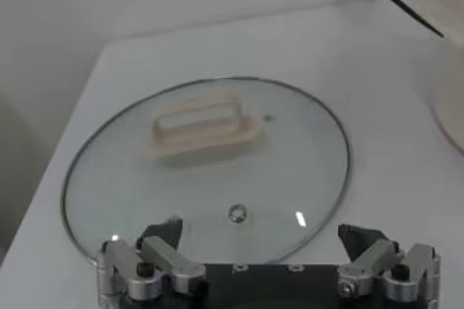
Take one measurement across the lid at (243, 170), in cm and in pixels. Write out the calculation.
Real span ≈ 27.7 cm
Edge pixels: (70, 166), (348, 173)
Apparent span = √((348 - 70)² + (173 - 166)²) = 278 px
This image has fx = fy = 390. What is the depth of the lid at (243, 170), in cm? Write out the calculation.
Depth = focal length · real span / apparent span = 390 · 27.7 / 278 = 38.9 cm
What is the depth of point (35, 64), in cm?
64.3
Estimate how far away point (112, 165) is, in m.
0.391
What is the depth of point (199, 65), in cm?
53.2
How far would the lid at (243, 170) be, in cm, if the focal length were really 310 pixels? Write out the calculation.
Depth = focal length · real span / apparent span = 310 · 27.7 / 278 = 30.9 cm
